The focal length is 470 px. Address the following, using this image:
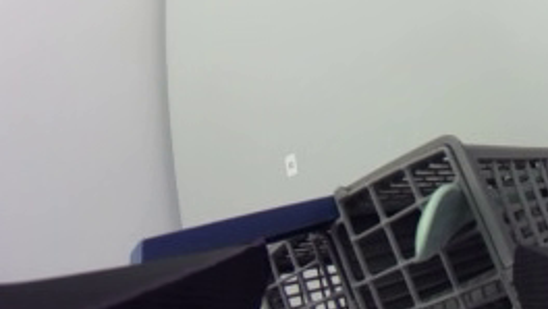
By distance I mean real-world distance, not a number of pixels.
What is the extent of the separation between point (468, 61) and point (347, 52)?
0.112 m

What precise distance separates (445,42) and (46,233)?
1.657 ft

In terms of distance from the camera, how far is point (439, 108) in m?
0.290

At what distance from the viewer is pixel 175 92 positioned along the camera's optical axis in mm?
640

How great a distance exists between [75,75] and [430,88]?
1.647ft

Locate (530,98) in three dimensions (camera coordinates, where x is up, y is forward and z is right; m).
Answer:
(0.032, 0.236, 0.144)

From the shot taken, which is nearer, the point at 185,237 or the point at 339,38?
the point at 185,237

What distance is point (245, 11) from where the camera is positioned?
19.38 inches

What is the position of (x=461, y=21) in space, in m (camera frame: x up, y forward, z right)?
(0.085, 0.273, 0.117)

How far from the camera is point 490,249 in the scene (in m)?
0.136

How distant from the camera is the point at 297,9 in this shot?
1.362ft

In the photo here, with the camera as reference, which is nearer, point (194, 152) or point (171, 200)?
point (194, 152)

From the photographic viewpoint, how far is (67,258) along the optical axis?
1.790ft

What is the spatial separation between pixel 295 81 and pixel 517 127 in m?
0.216

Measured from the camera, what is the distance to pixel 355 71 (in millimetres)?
353

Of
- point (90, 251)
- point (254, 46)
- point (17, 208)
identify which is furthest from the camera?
point (90, 251)

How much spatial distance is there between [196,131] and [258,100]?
0.475 ft

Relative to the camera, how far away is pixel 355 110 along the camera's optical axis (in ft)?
1.159

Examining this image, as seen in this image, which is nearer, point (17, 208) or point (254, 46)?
point (254, 46)

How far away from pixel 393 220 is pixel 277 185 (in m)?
0.274

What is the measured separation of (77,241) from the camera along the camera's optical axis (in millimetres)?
560

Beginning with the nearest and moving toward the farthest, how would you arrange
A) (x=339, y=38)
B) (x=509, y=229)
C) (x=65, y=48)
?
(x=509, y=229) < (x=339, y=38) < (x=65, y=48)

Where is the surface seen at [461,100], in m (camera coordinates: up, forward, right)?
(0.034, 0.275, 0.116)
